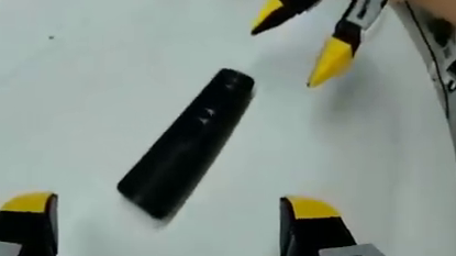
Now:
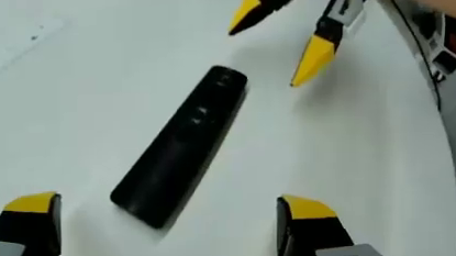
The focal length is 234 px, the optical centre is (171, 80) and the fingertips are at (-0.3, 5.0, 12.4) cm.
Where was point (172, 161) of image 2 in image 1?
[176, 156]
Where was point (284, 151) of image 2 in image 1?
[288, 152]
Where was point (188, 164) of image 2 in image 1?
[192, 159]
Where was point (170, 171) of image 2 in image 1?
[175, 166]
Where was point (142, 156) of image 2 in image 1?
[149, 151]
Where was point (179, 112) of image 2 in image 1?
[187, 111]
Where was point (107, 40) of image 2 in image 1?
[121, 41]
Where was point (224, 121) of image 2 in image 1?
[229, 121]
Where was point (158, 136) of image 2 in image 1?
[165, 133]
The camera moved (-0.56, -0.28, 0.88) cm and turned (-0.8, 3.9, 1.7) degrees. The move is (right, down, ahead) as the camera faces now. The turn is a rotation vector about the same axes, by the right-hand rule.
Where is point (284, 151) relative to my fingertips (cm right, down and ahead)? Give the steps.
Match in image 1: (288, 152)
Lens distortion: too large to triangulate
Estimated depth: about 16.6 cm
Right of the camera: about 9.0 cm
Down from the camera: about 5.6 cm
From the fingertips = (right, down, depth) - fingertips = (9.0, 5.6, 16.6) - (-0.3, 5.0, 12.4) = (9.3, 0.6, 4.2) cm
Between the fingers? no
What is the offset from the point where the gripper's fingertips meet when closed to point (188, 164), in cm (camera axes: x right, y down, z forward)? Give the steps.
Match in image 1: (192, 159)
Lens distortion: too large to triangulate
Estimated depth: about 15.1 cm
Right of the camera: about 1.2 cm
Down from the camera: about 5.6 cm
From the fingertips = (right, down, depth) - fingertips = (1.2, 5.6, 15.1) - (-0.3, 5.0, 12.4) = (1.5, 0.6, 2.7) cm
Between the fingers? no
